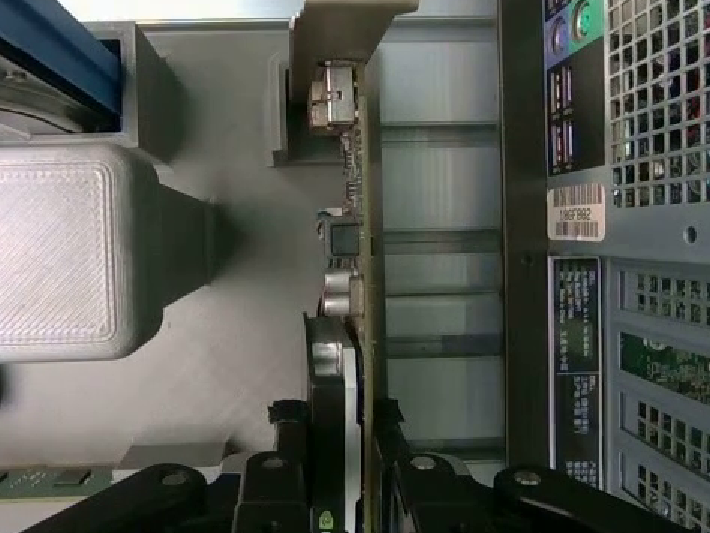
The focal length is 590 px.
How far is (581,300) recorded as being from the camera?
0.700ft

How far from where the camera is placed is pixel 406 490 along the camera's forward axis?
10.0 centimetres

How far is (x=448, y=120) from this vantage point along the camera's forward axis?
0.22 m

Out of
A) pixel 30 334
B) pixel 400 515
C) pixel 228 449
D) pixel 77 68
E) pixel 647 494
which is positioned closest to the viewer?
pixel 30 334

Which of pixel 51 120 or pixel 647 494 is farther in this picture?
pixel 647 494

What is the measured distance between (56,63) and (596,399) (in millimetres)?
199

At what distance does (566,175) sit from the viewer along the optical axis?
19.5cm

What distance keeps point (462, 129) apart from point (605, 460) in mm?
129

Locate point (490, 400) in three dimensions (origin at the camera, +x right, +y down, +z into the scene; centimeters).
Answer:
(5.1, 5.1, 23.1)

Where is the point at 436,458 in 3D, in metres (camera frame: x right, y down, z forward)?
(0.015, 0.036, 0.114)

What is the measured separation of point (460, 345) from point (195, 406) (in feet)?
0.34

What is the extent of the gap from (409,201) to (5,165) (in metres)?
0.17

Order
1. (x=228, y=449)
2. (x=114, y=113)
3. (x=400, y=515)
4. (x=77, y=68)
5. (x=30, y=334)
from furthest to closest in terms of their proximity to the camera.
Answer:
(x=228, y=449)
(x=114, y=113)
(x=77, y=68)
(x=400, y=515)
(x=30, y=334)

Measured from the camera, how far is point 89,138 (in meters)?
0.17

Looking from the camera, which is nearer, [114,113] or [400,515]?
[400,515]

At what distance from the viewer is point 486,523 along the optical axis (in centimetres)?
8.8

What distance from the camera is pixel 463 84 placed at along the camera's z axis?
222 millimetres

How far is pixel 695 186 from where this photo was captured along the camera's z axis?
0.449 feet

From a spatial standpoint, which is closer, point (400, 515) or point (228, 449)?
point (400, 515)

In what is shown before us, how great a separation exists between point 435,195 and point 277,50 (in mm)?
80

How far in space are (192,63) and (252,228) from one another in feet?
0.21

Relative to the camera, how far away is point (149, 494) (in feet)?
0.31

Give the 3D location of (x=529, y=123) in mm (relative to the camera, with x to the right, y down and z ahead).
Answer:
(60, -50, 208)
